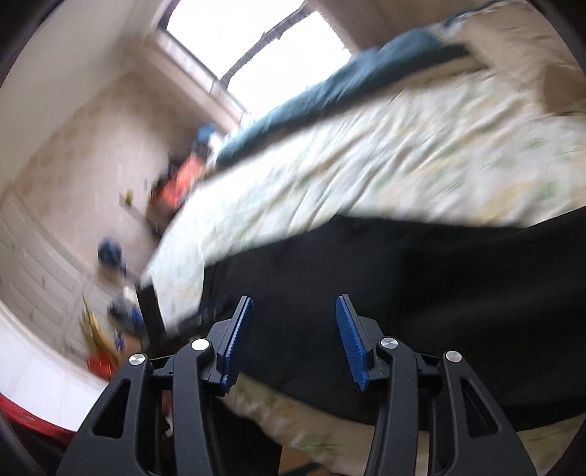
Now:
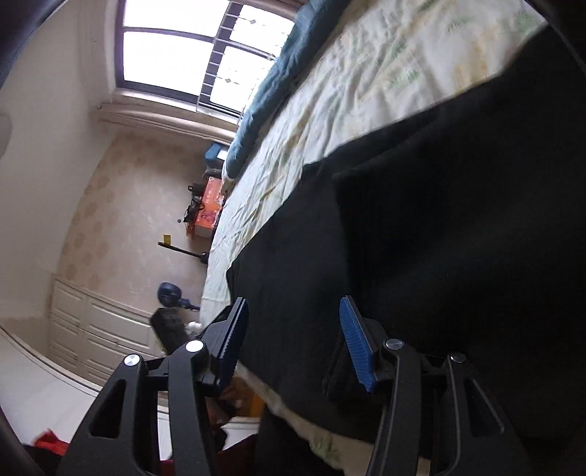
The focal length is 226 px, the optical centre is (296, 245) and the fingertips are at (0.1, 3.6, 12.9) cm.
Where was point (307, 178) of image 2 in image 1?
[341, 225]
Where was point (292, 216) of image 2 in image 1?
[312, 246]
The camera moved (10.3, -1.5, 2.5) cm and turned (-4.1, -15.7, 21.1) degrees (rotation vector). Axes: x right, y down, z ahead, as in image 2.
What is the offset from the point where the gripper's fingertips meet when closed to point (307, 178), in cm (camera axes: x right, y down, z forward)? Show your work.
Same point in image 1: (341, 225)
Lens distortion: small
Without the rotation = (341, 225) rotated by (4.1, 15.7, -21.1) degrees = (395, 178)
Parallax in x = 395 − 307 = 88 px
Pixels from centre = 395 − 296 = 99 px
Depth = (focal length × move right − pixels from centre × move ahead) ÷ parallax = (226 × 10.3 − 99 × 2.5) ÷ 88 = (2327.8 − 247.5) ÷ 88 = 2080.3 ÷ 88 = 23.6 cm
Right of the camera ≈ 1.3 cm
Down from the camera ≈ -7.3 cm
Offset = (right, down, depth) − fingertips = (1.3, -7.3, 23.6) − (0.1, 3.6, 12.9) = (1.2, -10.9, 10.7) cm
If I closed now, would that point be between the fingertips? no
